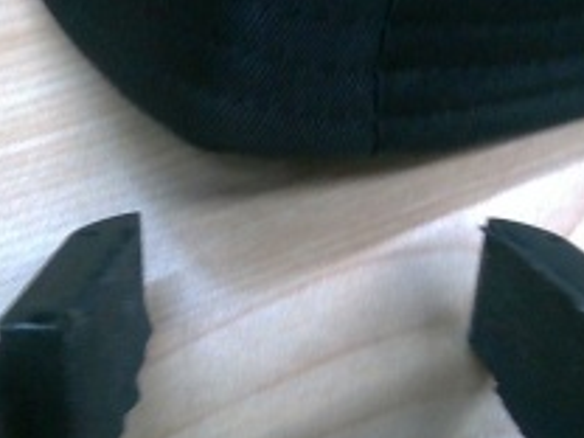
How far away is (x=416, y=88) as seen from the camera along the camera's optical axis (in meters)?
0.10

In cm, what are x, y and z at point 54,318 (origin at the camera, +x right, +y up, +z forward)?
(-2.6, -1.1, 6.4)

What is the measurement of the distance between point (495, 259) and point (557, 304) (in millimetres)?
14

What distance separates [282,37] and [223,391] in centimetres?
5.7

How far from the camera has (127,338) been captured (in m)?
0.08

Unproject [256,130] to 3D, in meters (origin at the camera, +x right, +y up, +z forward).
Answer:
(-0.005, 0.013, 0.089)

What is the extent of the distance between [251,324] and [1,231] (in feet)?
0.16

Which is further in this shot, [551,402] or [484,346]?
[484,346]

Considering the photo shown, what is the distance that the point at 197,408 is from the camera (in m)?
0.10

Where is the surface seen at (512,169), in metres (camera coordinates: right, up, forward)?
(0.043, 0.009, 0.122)

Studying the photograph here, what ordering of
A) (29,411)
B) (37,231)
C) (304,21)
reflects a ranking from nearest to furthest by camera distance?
(29,411) → (304,21) → (37,231)

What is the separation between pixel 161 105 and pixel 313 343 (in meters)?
0.05

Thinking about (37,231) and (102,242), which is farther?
(37,231)

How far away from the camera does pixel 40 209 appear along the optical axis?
4.40 inches

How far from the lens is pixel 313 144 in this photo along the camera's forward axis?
9.5 centimetres

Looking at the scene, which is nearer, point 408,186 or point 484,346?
point 484,346

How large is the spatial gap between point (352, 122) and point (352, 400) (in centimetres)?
4.6

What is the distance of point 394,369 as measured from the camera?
4.09 inches

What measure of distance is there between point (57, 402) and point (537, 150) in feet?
0.33

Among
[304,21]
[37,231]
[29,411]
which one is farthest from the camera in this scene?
[37,231]

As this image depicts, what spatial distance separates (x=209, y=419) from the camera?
3.86 inches

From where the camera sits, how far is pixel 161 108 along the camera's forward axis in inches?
3.54

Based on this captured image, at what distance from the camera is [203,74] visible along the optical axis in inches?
3.34
